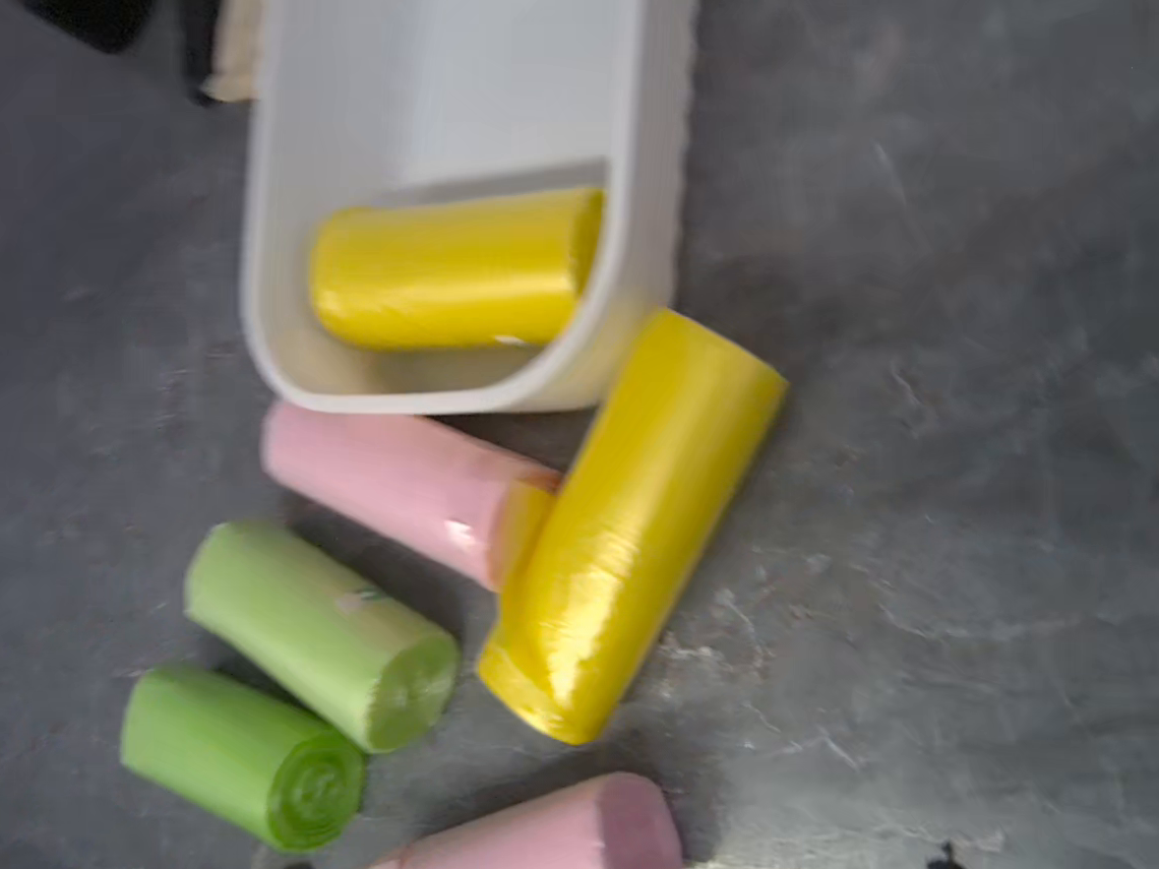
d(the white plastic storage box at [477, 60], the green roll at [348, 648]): 9 in
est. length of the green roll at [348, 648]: 5 in
